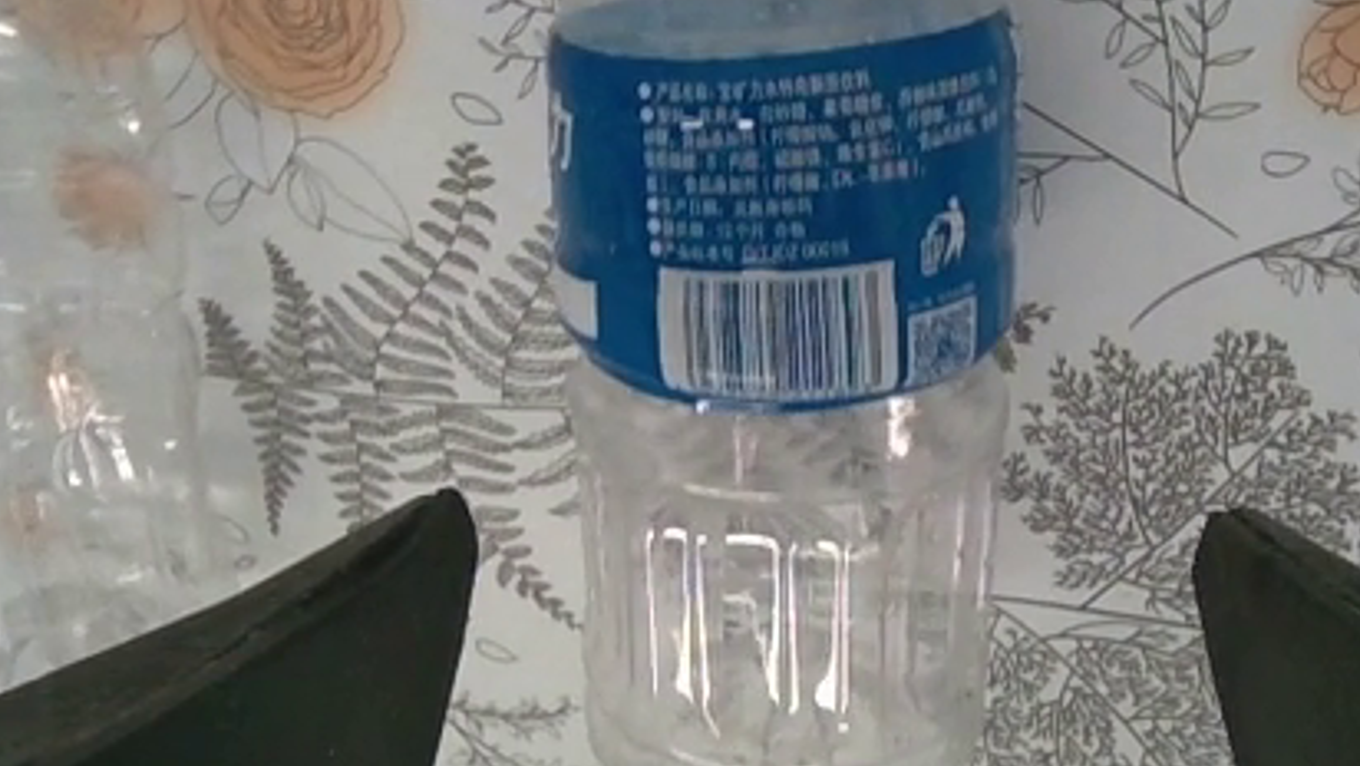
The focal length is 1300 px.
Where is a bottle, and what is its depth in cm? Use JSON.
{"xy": [783, 64], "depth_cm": 14.9}
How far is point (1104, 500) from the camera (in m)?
0.228
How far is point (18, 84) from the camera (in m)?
0.231
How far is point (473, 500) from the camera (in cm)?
24.9
